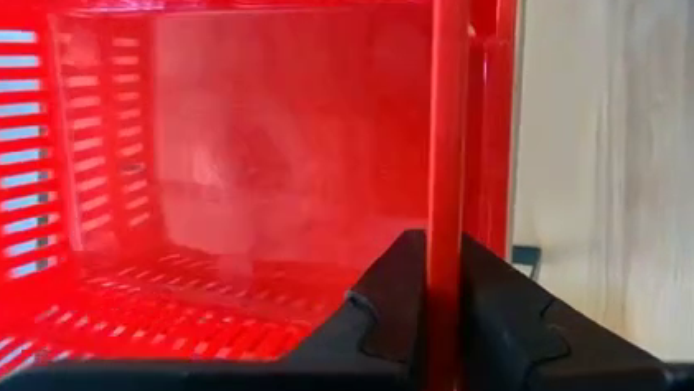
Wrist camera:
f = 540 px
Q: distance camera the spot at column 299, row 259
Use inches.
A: 7.6 in
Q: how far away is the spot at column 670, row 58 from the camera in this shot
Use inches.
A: 11.0 in
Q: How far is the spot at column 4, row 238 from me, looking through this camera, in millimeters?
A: 207 mm
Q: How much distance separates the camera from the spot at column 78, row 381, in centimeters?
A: 3.7 cm
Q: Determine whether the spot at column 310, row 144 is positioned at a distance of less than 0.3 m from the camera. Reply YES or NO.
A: YES
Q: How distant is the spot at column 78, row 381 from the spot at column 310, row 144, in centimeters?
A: 14.9 cm
